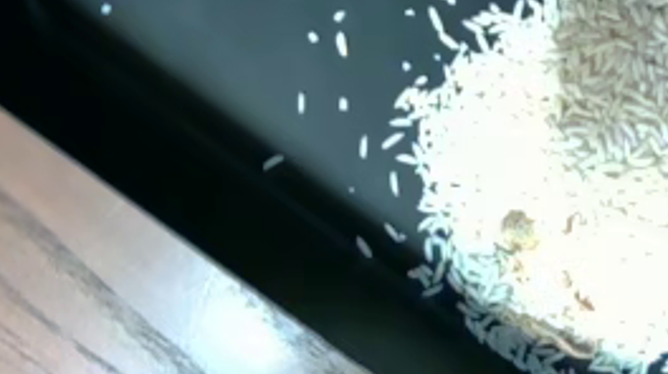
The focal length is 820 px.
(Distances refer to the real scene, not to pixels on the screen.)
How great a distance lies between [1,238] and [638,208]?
183mm

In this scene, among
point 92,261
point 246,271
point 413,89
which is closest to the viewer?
point 246,271

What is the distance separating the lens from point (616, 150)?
0.693 feet

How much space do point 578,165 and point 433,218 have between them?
43 mm

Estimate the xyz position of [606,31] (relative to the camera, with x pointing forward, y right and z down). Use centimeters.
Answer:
(20.8, 7.2, -4.1)

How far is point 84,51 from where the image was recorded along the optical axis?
9.58 inches

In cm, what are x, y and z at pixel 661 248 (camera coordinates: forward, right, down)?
(21.4, 8.9, 1.7)

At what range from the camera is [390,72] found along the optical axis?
0.738 ft

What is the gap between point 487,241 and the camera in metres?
0.226

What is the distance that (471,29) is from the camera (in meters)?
0.217

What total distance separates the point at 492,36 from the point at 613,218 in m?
0.059

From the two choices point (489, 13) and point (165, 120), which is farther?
point (165, 120)

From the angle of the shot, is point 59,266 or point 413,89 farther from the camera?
point 59,266

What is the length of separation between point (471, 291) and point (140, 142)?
0.317ft

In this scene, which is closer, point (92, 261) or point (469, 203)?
point (469, 203)

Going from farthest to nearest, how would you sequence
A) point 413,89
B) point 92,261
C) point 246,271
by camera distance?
point 92,261, point 413,89, point 246,271

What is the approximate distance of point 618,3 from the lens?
206 millimetres

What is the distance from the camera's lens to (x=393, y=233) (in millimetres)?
233

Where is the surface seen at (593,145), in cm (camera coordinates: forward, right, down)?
(21.3, 6.9, -1.1)

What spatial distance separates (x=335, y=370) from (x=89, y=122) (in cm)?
9.6

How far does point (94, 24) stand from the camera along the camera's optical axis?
24.2 cm

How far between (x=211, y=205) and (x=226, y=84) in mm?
37

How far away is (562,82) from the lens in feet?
0.697
